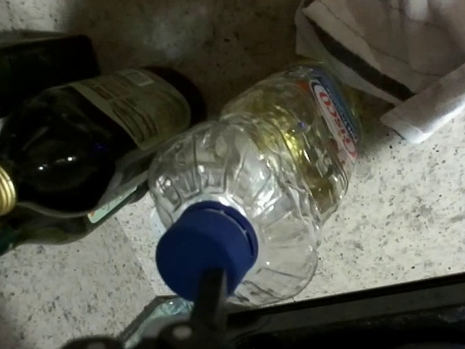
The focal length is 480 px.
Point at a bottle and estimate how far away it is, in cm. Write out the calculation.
Pixel: (80, 135)
Opposite edges: (38, 95), (108, 202)
Apparent size = sqrt((108 - 38)^2 + (202 - 95)^2) = 128 px
Real size ≈ 8.4 cm
Depth = focal length * real size / apparent size = 480 * 8.4 / 128 = 31.5 cm
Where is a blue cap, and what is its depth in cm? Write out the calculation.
Pixel: (209, 241)
Opposite edges: (176, 292), (237, 211)
Apparent size = sqrt((237 - 176)^2 + (292 - 211)^2) = 101 px
Real size ≈ 4.5 cm
Depth = focal length * real size / apparent size = 480 * 4.5 / 101 = 21.4 cm
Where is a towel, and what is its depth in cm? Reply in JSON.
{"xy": [434, 51], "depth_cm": 35.5}
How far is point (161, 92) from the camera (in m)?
0.407
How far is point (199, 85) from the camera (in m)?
0.464
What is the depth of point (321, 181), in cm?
30.3
